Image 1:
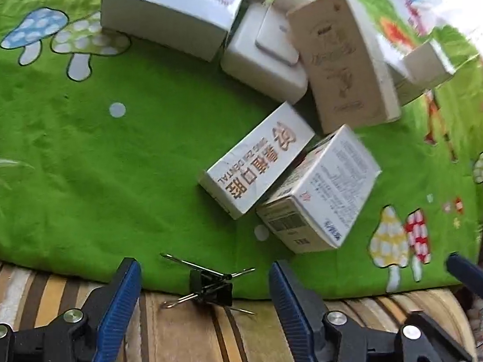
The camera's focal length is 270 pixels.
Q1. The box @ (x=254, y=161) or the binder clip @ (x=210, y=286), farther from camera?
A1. box

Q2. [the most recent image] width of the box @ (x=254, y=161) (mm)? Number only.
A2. 30

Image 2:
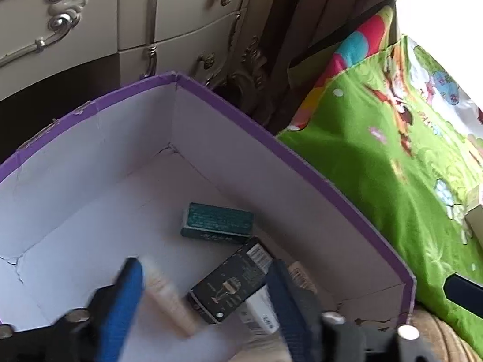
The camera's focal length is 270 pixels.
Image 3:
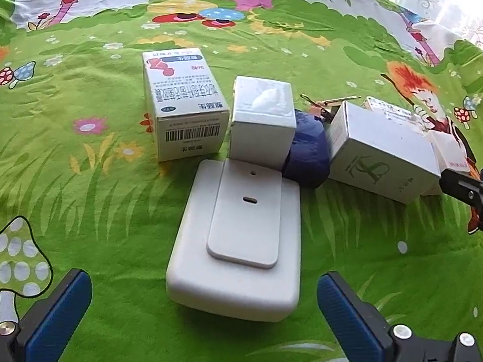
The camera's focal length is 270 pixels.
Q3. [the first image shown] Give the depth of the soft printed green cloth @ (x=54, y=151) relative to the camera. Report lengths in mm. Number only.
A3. 134

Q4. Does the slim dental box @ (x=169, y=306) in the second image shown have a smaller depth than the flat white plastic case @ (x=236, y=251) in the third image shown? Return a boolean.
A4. false

